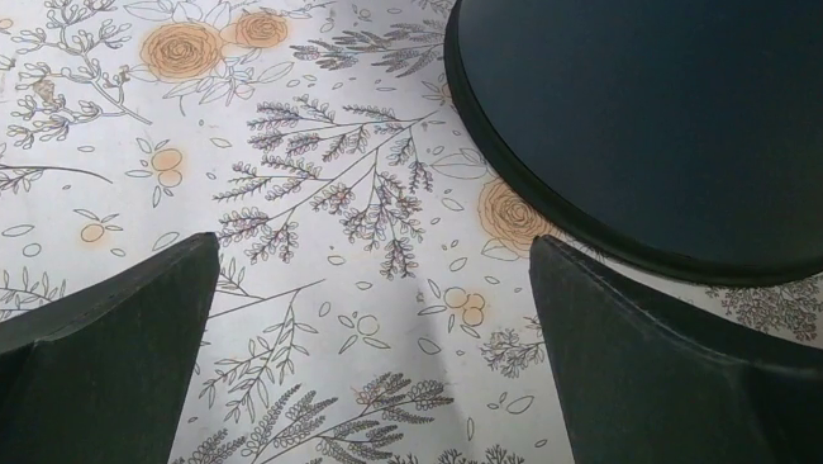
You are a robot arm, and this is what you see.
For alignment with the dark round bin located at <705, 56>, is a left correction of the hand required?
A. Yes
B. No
B
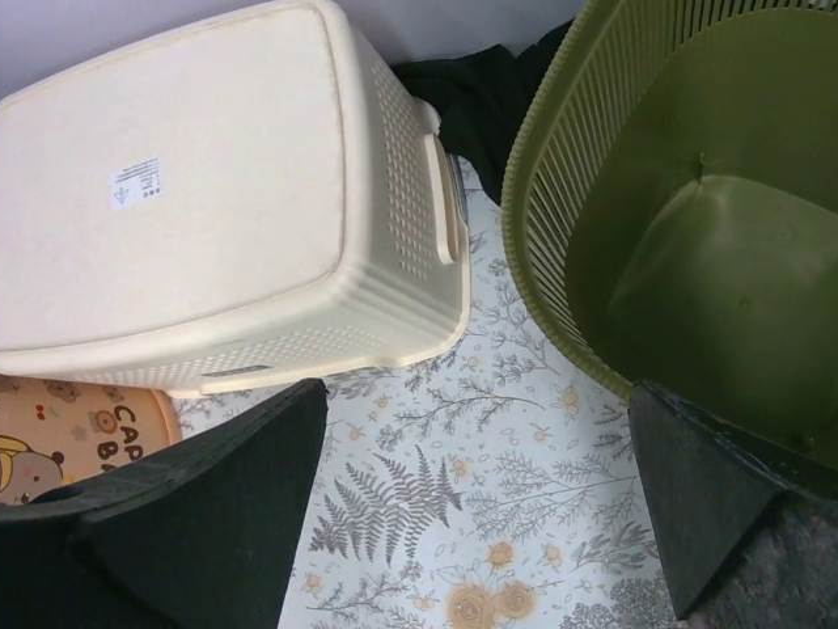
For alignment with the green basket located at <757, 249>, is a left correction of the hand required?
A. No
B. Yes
A
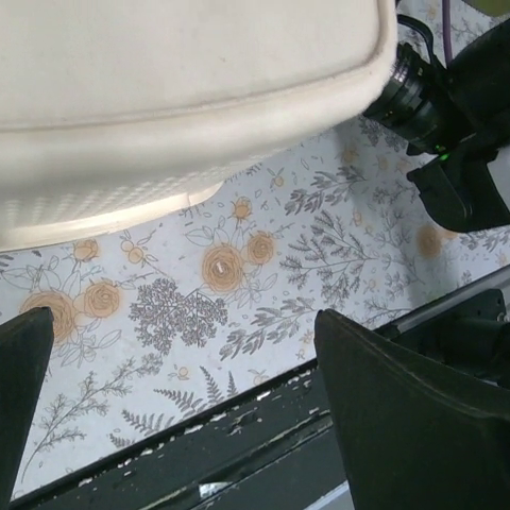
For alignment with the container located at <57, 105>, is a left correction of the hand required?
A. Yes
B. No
A
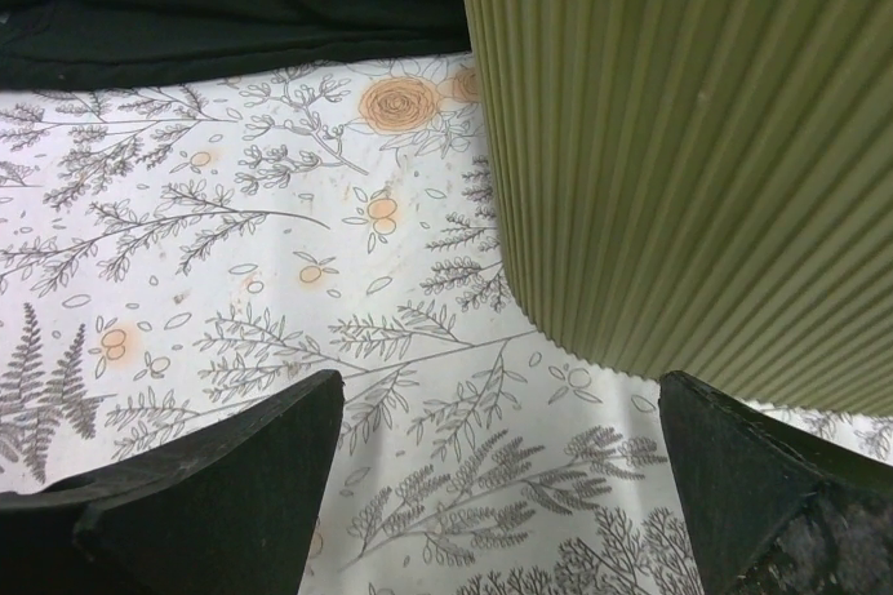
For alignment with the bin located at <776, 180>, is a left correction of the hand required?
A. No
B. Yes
A
